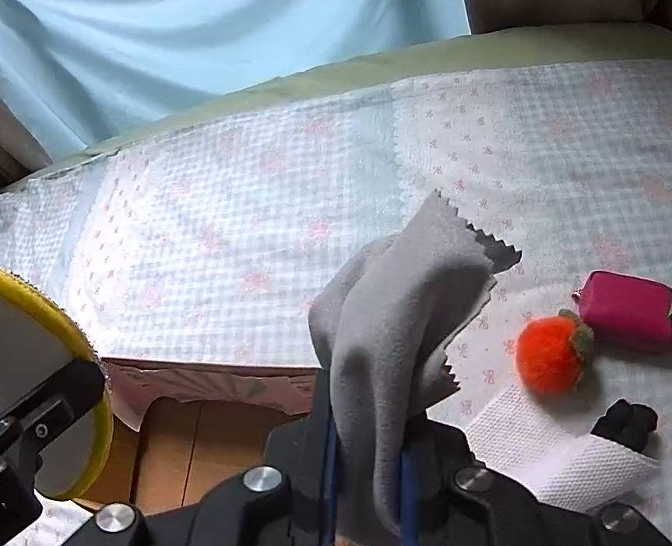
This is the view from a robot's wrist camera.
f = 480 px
pixel (138, 435) depth (from camera):
53.0 cm
est. distance pixel (411, 435) to pixel (82, 521):
61.8 cm
measured depth of pixel (570, 149):
55.3 cm
pixel (411, 435) observed depth:
9.1 cm
pixel (616, 274) depth from viewpoint:
42.3 cm
pixel (616, 274) / pixel (138, 435) distance:
57.3 cm
pixel (82, 521) depth value:
50.3 cm
pixel (318, 202) → pixel (570, 149) length:
34.8 cm
